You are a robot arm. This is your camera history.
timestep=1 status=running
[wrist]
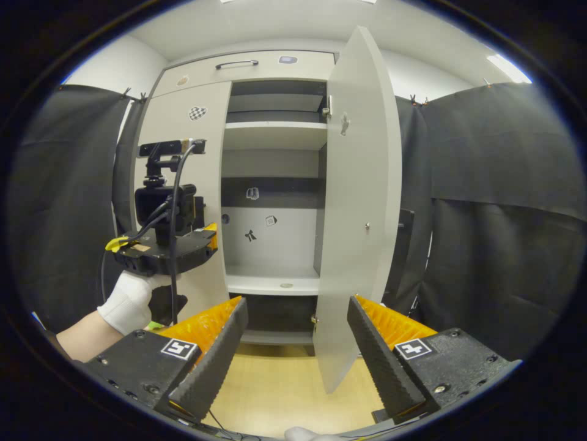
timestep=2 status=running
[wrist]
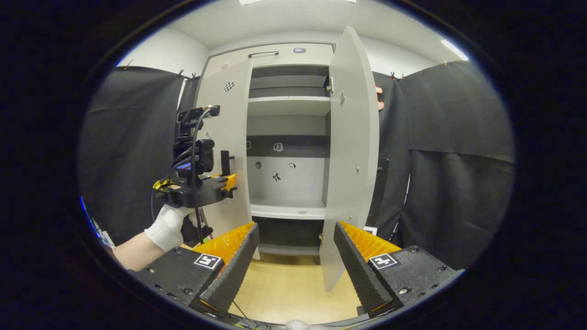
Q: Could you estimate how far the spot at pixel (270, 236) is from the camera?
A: Depth: 725 millimeters.
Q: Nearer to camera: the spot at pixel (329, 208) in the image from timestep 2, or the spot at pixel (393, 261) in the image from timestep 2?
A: Going with the spot at pixel (393, 261) in the image from timestep 2.
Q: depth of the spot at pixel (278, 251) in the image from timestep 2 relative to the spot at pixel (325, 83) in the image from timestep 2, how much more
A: Around 83 millimeters deeper.
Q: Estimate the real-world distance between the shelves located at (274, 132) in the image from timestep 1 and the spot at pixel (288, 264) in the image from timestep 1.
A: Around 577 millimeters, point to point.
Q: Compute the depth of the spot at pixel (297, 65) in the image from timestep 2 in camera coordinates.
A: Roughly 404 millimeters from the viewpoint.
